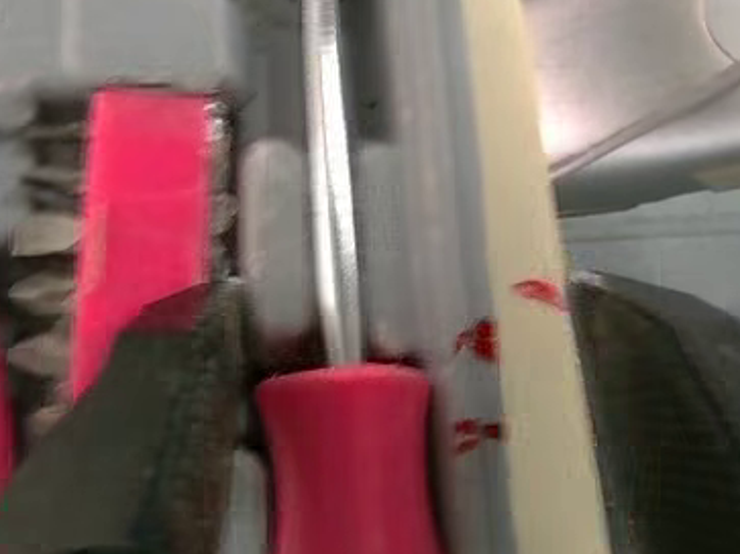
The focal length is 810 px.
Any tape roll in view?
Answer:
no
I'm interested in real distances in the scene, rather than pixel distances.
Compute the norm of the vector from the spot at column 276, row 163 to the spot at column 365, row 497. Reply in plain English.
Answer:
My estimate is 4.5 cm.
